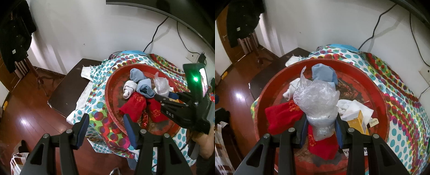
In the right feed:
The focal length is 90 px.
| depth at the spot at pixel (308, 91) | 9.5 cm. |
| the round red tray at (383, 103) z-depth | 18.0 cm. |
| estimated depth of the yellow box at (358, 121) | 10.7 cm. |
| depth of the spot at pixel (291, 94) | 18.3 cm. |
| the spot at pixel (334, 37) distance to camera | 40.8 cm. |
